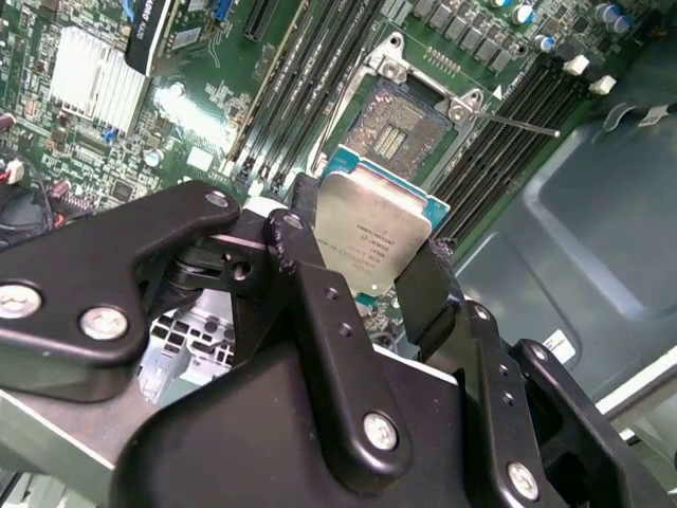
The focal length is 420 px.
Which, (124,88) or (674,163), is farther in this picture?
(124,88)

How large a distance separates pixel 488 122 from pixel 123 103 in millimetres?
210

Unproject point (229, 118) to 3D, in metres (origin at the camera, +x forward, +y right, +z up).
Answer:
(0.245, -0.063, 0.079)

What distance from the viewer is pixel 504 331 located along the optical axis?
23.1 centimetres

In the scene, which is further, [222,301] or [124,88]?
[222,301]

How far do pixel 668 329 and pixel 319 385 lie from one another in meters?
0.151

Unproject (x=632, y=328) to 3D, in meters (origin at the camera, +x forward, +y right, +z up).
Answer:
(0.166, 0.118, -0.031)

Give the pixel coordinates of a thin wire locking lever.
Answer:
[518, 125]

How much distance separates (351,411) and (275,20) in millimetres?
217

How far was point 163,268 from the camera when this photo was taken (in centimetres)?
9.0

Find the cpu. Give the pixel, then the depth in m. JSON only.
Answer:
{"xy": [370, 227], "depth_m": 0.146}

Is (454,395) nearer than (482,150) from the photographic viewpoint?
Yes

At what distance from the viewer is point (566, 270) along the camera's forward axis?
8.28 inches

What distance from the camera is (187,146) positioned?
9.99 inches

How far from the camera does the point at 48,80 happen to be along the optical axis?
0.233 meters

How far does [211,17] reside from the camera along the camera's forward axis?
8.02 inches

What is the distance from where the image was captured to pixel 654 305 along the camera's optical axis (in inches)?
6.44

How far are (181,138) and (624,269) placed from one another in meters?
0.243

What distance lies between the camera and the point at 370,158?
256mm
